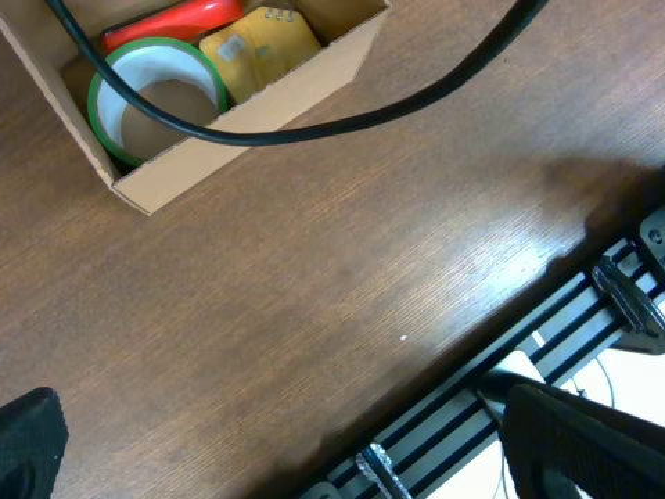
<question>I want to know how far the point at (345, 430) is from the camera.
[A] 35 cm [B] 59 cm</question>
<answer>A</answer>
<question>For this image, is the point at (399, 365) less than 20 cm away from the camera?
[A] Yes [B] No</question>
<answer>B</answer>
<question>What distance is the point at (244, 193) from the camera at?
[A] 19 cm [B] 62 cm [C] 34 cm [D] 111 cm</question>
<answer>C</answer>
<question>The point at (64, 240) or the point at (567, 398): which one is farther away from the camera?
[A] the point at (64, 240) [B] the point at (567, 398)</question>
<answer>A</answer>
<question>Give the depth of the point at (359, 255) relative to the camera.
[A] 36 cm [B] 20 cm</question>
<answer>A</answer>
<question>Work out how far the point at (389, 264) is from the camera's viewpoint.
[A] 19 cm [B] 67 cm [C] 126 cm [D] 36 cm</question>
<answer>D</answer>
